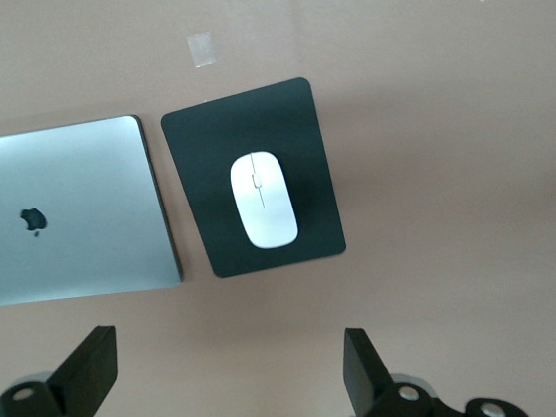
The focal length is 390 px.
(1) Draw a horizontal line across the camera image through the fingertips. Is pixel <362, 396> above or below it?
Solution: Pixel <362, 396> appears below the fingertips in the camera image.
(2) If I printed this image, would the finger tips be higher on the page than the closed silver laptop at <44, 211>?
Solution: No.
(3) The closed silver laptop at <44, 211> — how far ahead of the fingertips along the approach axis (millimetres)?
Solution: Still 285 millimetres.
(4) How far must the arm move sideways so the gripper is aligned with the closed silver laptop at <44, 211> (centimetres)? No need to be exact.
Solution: 24 centimetres to the left or so.
